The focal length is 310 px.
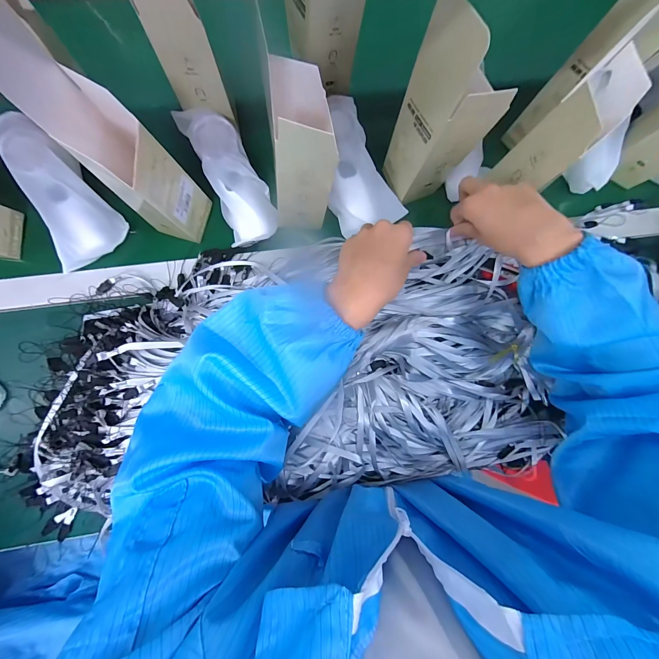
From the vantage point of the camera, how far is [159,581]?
8.60 inches

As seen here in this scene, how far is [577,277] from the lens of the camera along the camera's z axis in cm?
28.7

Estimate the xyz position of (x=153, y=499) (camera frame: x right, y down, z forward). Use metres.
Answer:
(-0.166, 0.161, 0.291)

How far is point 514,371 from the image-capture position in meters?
0.421

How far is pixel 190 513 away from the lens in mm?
260

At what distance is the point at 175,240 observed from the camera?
43.8 cm

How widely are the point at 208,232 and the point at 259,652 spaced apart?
43.8 centimetres

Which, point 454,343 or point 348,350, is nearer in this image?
point 348,350

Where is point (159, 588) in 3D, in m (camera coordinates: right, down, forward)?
(-0.119, 0.181, 0.217)

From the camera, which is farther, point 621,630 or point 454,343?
point 454,343

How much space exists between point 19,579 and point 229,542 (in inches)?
20.99

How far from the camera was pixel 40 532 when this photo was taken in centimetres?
38.9

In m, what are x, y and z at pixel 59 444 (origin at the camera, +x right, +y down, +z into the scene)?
(-0.326, 0.139, 0.372)

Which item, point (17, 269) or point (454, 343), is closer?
point (454, 343)

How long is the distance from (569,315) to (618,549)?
188 millimetres

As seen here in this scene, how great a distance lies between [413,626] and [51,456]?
42.9cm

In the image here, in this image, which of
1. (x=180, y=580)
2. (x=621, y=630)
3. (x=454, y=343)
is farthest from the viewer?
(x=454, y=343)

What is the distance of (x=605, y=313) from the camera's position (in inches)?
11.10

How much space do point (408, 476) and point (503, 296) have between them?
0.273 meters

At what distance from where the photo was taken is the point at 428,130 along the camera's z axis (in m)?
0.323

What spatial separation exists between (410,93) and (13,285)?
56.9 centimetres

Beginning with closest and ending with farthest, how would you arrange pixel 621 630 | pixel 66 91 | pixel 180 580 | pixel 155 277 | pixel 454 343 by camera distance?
pixel 621 630
pixel 180 580
pixel 66 91
pixel 454 343
pixel 155 277

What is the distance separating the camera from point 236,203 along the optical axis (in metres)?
0.412
